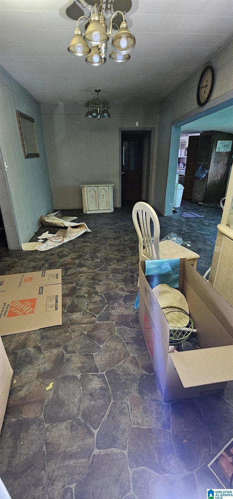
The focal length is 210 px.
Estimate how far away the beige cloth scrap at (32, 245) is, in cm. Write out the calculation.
Edge pixels: (21, 245), (43, 244)
True size: about 35.2 cm
Size in pixels = sqrt((43 - 21)^2 + (245 - 244)^2) = 22 px
Distance from the camera = focal length * true size / size in pixels = 210 * 35.2 / 22 = 336.0 cm
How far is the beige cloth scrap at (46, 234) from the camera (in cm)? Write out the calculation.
Edge pixels: (37, 238), (54, 234)
True size: about 30.6 cm
Size in pixels = sqrt((54 - 37)^2 + (238 - 234)^2) = 17 px
Distance from the camera = focal length * true size / size in pixels = 210 * 30.6 / 17 = 378.0 cm
